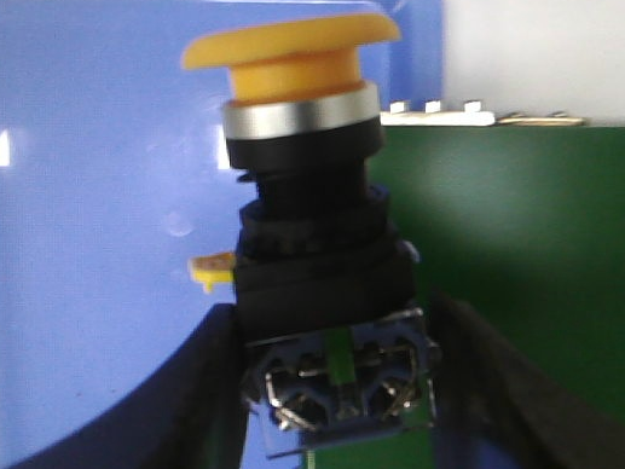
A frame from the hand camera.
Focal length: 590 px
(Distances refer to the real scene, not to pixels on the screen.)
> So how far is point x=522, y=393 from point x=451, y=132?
14.5cm
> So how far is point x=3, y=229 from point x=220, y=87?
13.9cm
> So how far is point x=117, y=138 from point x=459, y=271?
18.5cm
